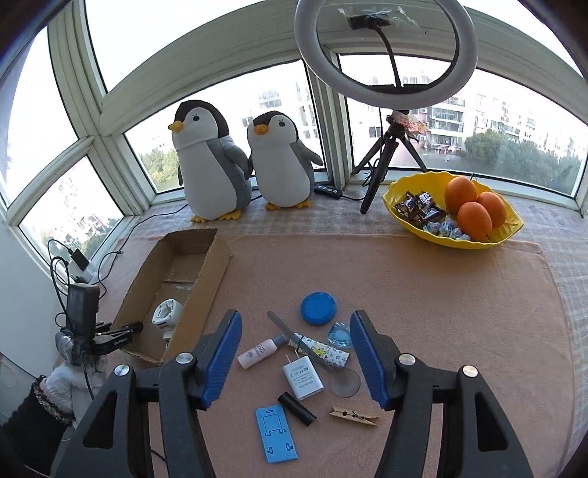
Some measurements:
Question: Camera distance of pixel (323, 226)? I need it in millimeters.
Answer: about 447 mm

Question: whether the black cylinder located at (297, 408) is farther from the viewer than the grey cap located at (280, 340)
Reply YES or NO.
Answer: NO

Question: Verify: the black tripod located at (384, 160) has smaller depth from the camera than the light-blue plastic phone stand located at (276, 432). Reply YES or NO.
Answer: NO

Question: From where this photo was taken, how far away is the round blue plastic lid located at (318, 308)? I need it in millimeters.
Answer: about 315 mm

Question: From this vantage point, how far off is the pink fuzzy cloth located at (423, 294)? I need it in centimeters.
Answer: about 30.2 cm

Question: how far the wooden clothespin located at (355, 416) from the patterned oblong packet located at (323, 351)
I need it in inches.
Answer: about 3.8 in

